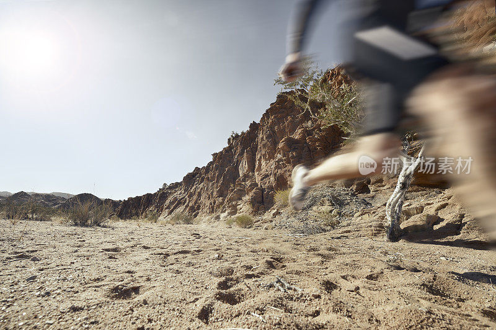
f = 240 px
I need to know: is the spot at pixel (x=480, y=201) nearer the camera than the small tree on cliff located at (x=348, y=120) is? Yes or no? -> yes
I need to know: is the spot at pixel (x=403, y=50) nearer the camera than the spot at pixel (x=315, y=84) is? Yes or no? -> yes
Guess how far the spot at pixel (x=390, y=90) is from the lens. (Unit: cm) A rough figure will do. Spell it out. -> one hundred twenty-one centimetres
Work out how far the spot at pixel (x=403, y=50) is from the spot at pixel (x=480, y=201). (Unit: cm) A rough figure will do. Spell it out. -> seventy-eight centimetres
Let me check the distance from the small tree on cliff located at (x=348, y=120) to the spot at pixel (x=390, y=90). (Unit: cm) A rough figure will do. Spell it out. -> two hundred forty-three centimetres
